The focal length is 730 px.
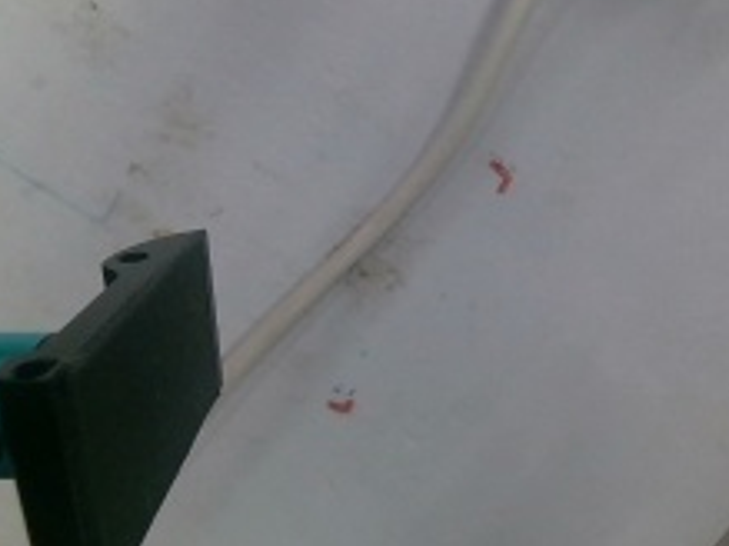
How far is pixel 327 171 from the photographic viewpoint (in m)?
0.239

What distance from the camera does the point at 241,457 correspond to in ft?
0.861

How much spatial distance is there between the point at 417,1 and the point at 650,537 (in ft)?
0.674

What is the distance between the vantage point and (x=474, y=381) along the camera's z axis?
250mm

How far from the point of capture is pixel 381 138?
0.235 metres

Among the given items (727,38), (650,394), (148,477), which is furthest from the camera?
(650,394)

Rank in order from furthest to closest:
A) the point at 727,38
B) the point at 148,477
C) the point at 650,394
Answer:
the point at 650,394
the point at 727,38
the point at 148,477

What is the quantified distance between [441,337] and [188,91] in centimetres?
11.6

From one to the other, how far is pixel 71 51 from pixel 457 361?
162 millimetres

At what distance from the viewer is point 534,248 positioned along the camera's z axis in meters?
0.239

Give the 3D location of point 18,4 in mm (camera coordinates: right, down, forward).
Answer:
(-109, -85, 235)

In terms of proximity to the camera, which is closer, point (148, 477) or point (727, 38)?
point (148, 477)

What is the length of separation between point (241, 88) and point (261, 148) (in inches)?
0.78

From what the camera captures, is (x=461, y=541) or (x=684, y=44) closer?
(x=684, y=44)

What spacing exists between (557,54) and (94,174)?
15.6cm

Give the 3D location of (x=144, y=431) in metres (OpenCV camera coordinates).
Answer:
(-0.025, 0.018, 0.087)

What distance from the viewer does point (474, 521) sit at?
261mm

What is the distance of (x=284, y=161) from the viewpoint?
239mm

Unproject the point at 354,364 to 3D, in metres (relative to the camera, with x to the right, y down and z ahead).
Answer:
(-0.003, 0.032, 0.252)

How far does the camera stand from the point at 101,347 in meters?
0.077

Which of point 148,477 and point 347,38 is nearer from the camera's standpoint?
point 148,477

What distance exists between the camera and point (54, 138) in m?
0.243

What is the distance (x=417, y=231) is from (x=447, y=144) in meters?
0.030
